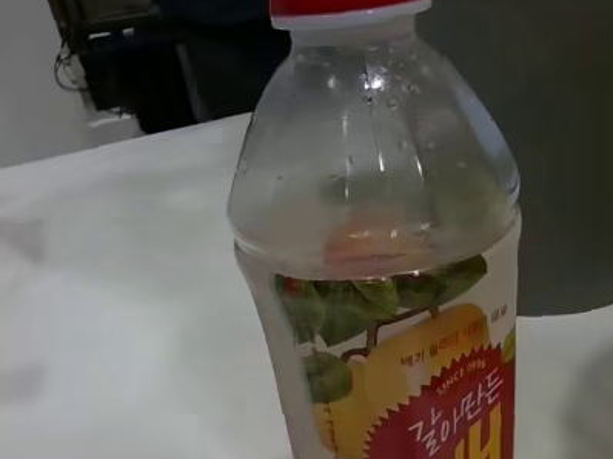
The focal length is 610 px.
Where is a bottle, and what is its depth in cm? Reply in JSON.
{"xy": [376, 228], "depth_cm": 11.6}
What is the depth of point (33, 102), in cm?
281.3
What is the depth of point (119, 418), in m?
0.317
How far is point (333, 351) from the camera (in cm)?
13.0
